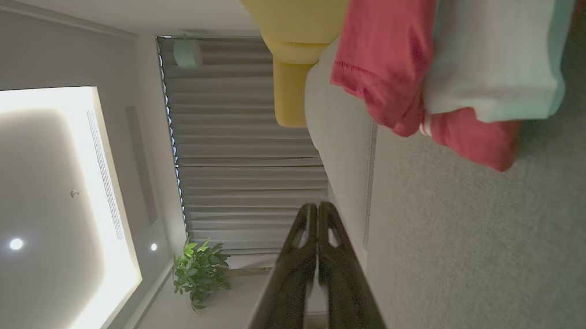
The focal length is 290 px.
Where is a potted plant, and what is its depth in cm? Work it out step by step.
Position in the image: (200, 266)
Endpoints: (175, 291), (223, 254)
Apparent span = √((223 - 175)² + (291 - 254)²) = 61 px
True span ≈ 72.4 cm
Distance from the camera = focal length · true span / apparent span = 290 · 72.4 / 61 = 344.2 cm
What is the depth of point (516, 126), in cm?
12.1
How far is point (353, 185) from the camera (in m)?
0.670
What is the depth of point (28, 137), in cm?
198.2
